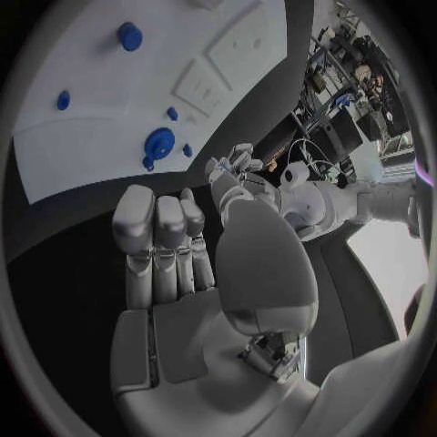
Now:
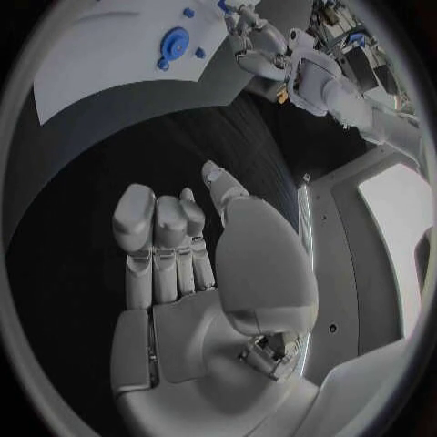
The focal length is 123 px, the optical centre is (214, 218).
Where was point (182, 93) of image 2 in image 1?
[171, 180]
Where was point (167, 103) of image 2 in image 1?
[155, 189]
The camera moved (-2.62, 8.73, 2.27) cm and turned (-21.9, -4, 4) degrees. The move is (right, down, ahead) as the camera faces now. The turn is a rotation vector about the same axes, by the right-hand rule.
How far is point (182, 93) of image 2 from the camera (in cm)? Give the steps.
Match in image 1: (171, 180)
Lens distortion: too large to triangulate
Depth ≈ 29.7 cm
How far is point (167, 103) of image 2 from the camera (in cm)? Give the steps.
Match in image 1: (155, 189)
Lens distortion: too large to triangulate
Depth ≈ 28.7 cm
